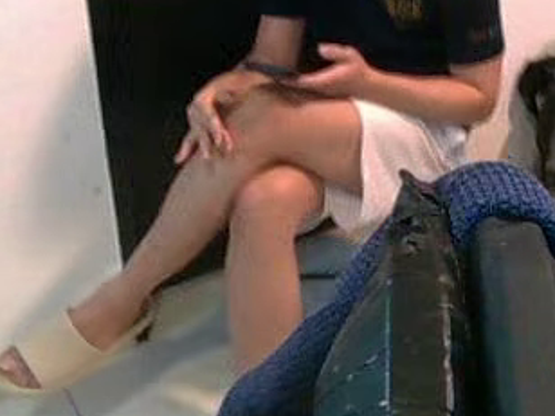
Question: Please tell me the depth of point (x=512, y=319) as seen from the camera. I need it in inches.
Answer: about 2.8 in

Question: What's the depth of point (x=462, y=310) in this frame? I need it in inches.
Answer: about 3.0 in

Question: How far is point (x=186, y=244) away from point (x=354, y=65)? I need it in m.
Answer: about 0.344 m

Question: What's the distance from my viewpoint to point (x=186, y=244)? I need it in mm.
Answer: about 1071 mm

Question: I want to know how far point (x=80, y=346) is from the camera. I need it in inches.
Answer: about 44.2 in

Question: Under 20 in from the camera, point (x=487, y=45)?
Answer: nope

